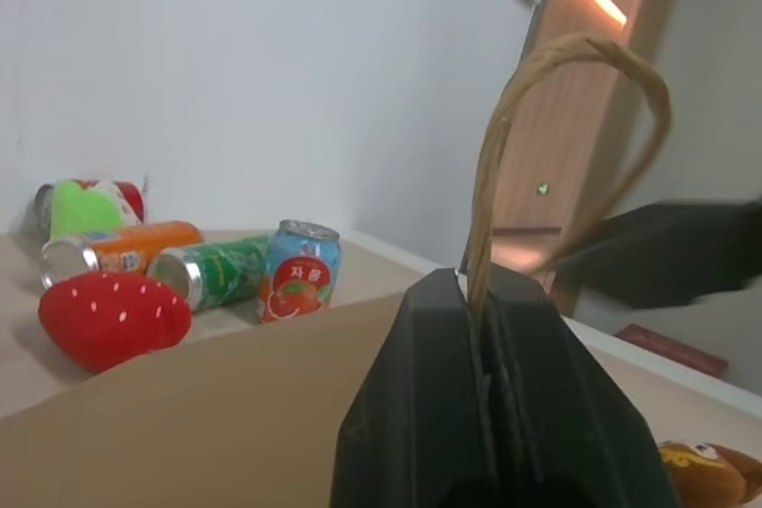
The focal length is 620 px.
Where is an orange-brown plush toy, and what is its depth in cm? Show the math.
Position in the image: (717, 477)
Opposite edges: (710, 443), (731, 507)
Apparent span = √((731 - 710)² + (507 - 443)²) = 67 px
Actual span ≈ 4.1 cm
Distance = focal length · actual span / apparent span = 620 · 4.1 / 67 = 37.9 cm
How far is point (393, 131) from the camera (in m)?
1.037
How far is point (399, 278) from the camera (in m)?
0.808
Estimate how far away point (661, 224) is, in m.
0.156
